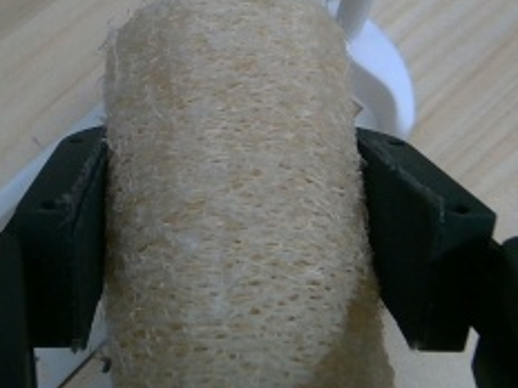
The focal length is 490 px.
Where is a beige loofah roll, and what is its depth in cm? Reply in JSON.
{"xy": [244, 319], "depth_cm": 6.0}
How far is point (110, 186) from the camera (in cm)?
7.9
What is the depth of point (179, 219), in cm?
6.4
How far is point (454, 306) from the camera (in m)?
0.069
